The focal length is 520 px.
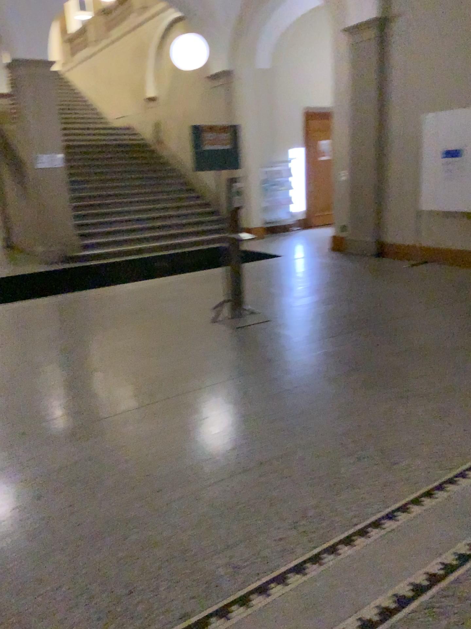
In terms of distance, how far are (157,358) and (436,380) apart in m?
2.07

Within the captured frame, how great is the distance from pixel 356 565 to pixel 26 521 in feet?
4.54

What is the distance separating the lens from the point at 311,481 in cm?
240

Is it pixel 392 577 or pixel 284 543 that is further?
pixel 284 543

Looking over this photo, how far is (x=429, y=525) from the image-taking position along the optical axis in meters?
2.01

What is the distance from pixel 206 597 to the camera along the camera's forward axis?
177 cm

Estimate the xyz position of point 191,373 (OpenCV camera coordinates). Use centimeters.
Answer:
(-31, 48, 380)

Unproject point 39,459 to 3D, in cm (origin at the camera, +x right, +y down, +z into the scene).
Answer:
(-103, 80, 274)

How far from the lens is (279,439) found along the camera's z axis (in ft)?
9.18

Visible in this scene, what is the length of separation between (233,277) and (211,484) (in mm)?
2794

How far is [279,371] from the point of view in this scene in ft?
12.3

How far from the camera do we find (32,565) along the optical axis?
1.98 metres

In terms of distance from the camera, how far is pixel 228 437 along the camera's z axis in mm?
2846

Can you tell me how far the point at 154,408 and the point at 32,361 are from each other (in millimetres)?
1512

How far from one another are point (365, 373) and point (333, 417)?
71cm

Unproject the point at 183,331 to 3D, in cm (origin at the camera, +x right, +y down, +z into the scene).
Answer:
(-46, 22, 478)

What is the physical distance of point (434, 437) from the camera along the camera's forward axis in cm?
272

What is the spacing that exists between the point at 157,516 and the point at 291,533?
1.90 feet

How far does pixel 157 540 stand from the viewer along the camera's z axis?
207cm
